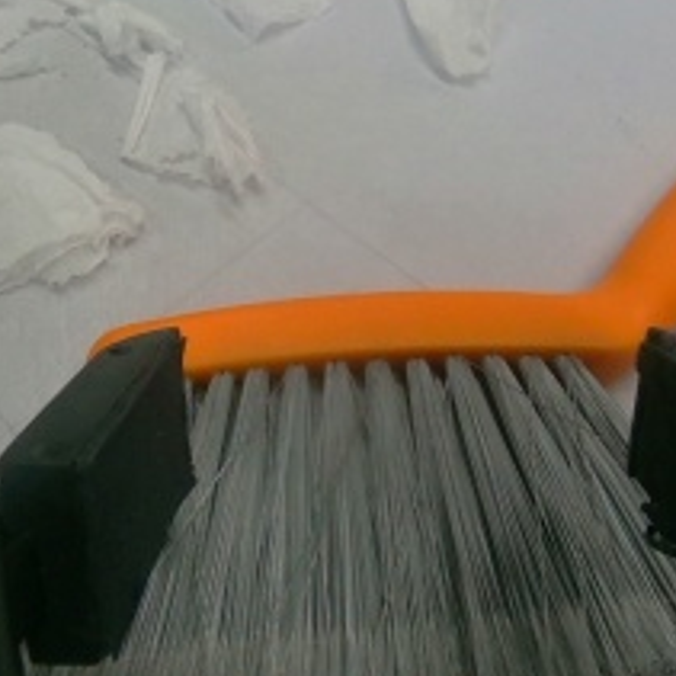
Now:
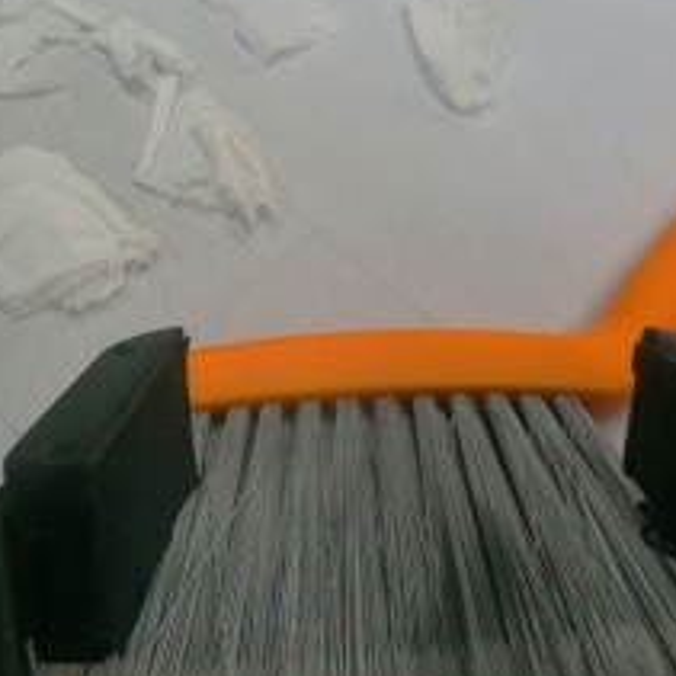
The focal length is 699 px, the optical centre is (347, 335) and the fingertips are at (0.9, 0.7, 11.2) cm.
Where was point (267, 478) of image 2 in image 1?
[251, 445]
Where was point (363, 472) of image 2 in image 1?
[353, 437]
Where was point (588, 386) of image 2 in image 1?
[591, 346]
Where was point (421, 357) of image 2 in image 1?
[415, 320]
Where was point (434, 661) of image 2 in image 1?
[430, 633]
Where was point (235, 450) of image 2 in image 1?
[218, 417]
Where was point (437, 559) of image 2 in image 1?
[432, 526]
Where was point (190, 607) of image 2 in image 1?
[168, 581]
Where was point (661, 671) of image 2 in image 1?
[675, 641]
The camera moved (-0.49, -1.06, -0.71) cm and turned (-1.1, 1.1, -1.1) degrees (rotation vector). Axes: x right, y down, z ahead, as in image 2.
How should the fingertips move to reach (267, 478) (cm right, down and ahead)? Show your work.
Same point in image 1: (251, 445)
Lens distortion: small
Corrected for the turn = (251, 445) rotated by (1.1, -1.1, 1.1) degrees = (236, 430)
Parallax in y = 430 - 478 = -48 px
Pixels from centre = 430 - 335 = 95 px
Depth = (focal length · move down - pixels from centre · move ahead) / parallax = (699 · (-1.06) - 95 · (-0.71)) / (-48) = (-740.94 - (-67.45)) / (-48) = -673.49 / (-48) = 14.0 cm
Right of the camera = (x - centre x) · depth / focal length = (267 - 347) · 14.0 / 699 = -1.6 cm
Down from the camera = (y - centre y) · depth / focal length = (478 - 335) · 14.0 / 699 = 2.9 cm
Offset = (right, down, depth) - fingertips = (-1.6, 2.9, 14.0) - (0.9, 0.7, 11.2) = (-2.5, 2.2, 2.8) cm
Between the fingers? no
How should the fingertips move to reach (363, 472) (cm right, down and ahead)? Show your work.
Same point in image 1: (353, 437)
Lens distortion: small
Corrected for the turn = (353, 437) rotated by (1.1, -1.1, 1.1) degrees = (338, 423)
Parallax in y = 423 - 472 = -49 px
Pixels from centre = 423 - 335 = 88 px
Depth = (focal length · move down - pixels from centre · move ahead) / parallax = (699 · (-1.06) - 88 · (-0.71)) / (-49) = (-740.94 - (-62.48)) / (-49) = -678.46 / (-49) = 13.8 cm
Right of the camera = (x - centre x) · depth / focal length = (363 - 347) · 13.8 / 699 = 0.3 cm
Down from the camera = (y - centre y) · depth / focal length = (472 - 335) · 13.8 / 699 = 2.7 cm
Offset = (right, down, depth) - fingertips = (0.3, 2.7, 13.8) - (0.9, 0.7, 11.2) = (-0.6, 2.0, 2.6) cm
Between the fingers? no
